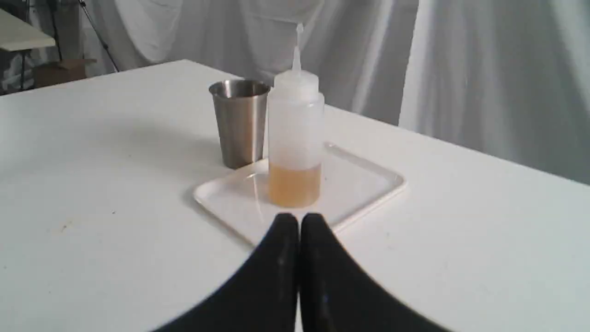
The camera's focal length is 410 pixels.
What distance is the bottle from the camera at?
0.496 m
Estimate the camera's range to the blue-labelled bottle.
not in this picture
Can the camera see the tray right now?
yes
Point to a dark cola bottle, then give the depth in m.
not visible
